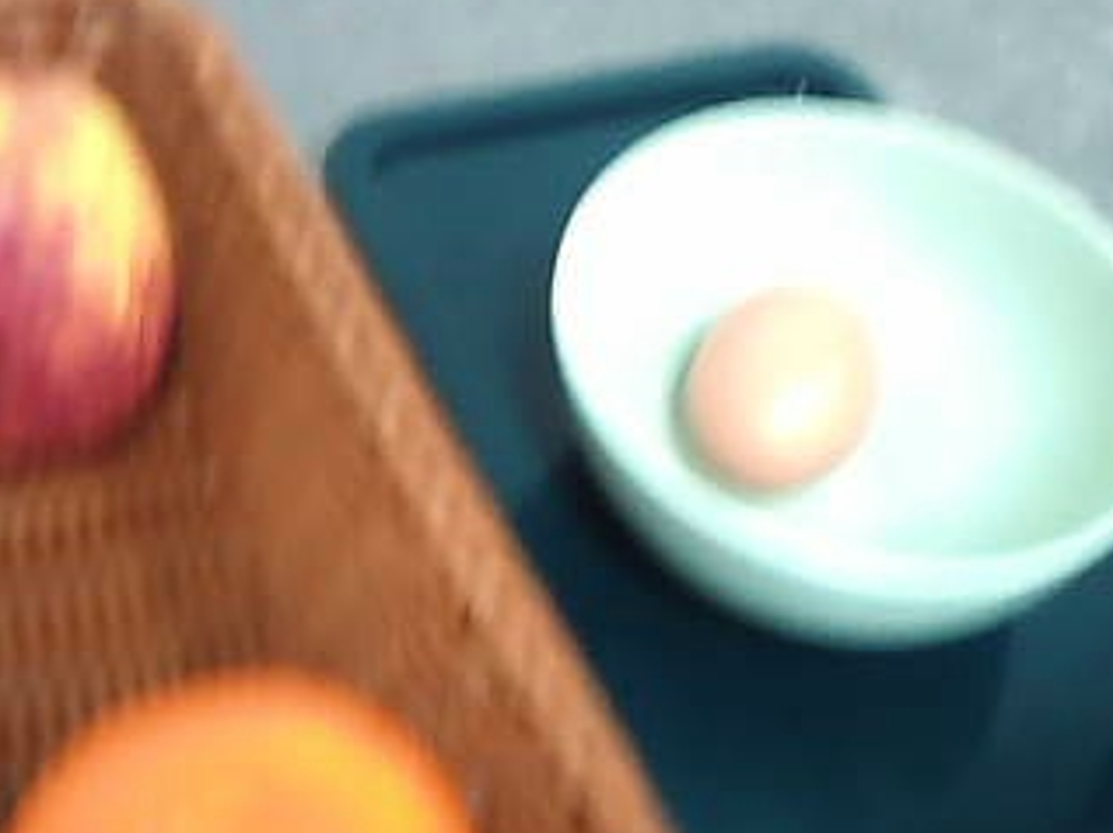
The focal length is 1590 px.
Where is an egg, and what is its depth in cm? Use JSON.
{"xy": [782, 386], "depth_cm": 36.2}
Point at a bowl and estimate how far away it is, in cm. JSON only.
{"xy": [1020, 449], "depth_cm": 37.7}
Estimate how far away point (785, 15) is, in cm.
49.5
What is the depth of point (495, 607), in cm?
28.3
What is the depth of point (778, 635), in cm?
36.6
